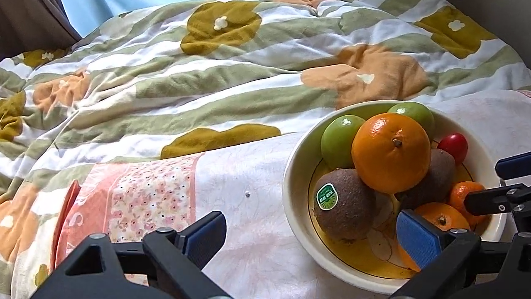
To reach the white cloth seen at column 261, row 262, the large glossy orange seen at column 390, row 151 would have to move horizontally in the image, toward the left.
The large glossy orange seen at column 390, row 151 is the target; the vertical direction the white cloth seen at column 261, row 262 needs to travel in the image is up.
